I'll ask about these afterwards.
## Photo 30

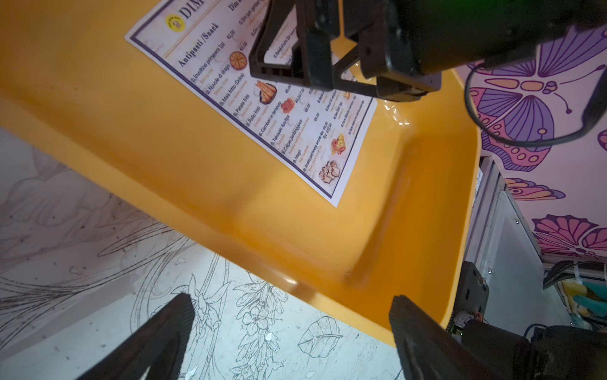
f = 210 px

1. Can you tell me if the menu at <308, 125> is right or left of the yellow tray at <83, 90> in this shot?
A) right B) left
A)
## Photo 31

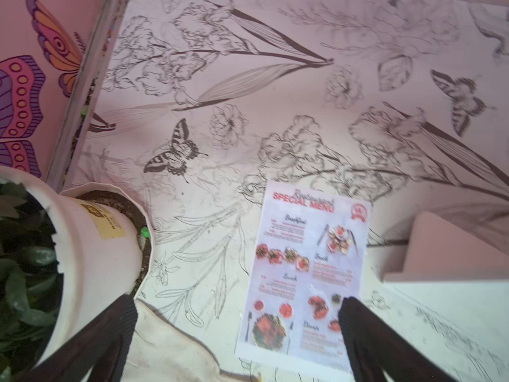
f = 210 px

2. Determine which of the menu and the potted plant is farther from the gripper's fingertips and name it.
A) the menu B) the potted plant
A)
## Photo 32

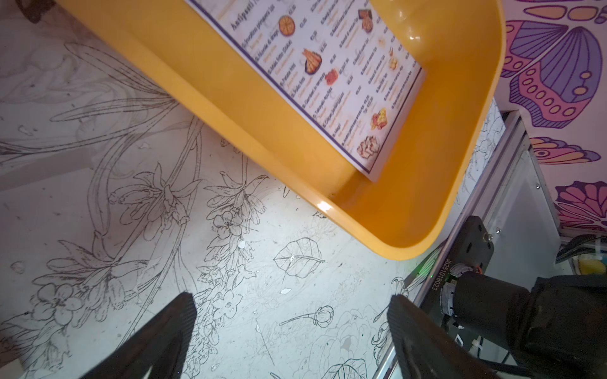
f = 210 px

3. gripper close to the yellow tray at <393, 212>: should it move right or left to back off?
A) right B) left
B)
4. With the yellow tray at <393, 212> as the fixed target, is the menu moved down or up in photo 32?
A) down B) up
A)
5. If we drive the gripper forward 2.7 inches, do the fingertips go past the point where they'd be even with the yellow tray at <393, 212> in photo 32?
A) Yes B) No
B)
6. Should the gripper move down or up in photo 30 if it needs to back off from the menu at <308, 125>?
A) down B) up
A)
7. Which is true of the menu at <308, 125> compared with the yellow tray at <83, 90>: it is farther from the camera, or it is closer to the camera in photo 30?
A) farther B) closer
A)
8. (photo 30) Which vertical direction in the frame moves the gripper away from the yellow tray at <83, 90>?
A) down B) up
A)
